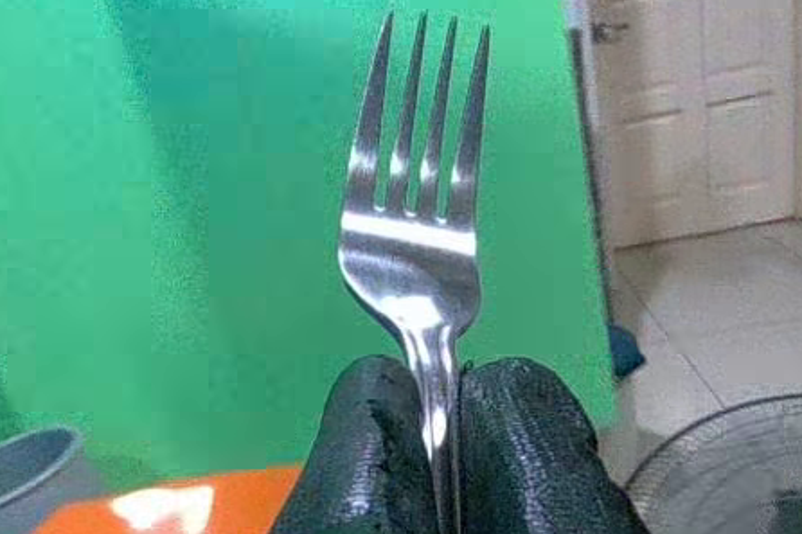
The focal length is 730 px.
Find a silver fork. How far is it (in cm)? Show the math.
Location: (407, 252)
Endpoints: (355, 294), (479, 299)
Span in the image = sqrt((479 - 355)**2 + (299 - 294)**2) = 124 px
Actual span ~ 2.0 cm
Depth = focal length * actual span / span in the image = 730 * 2.0 / 124 = 11.8 cm
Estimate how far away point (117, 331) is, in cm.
44.4
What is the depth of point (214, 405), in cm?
45.6
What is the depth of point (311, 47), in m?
0.373
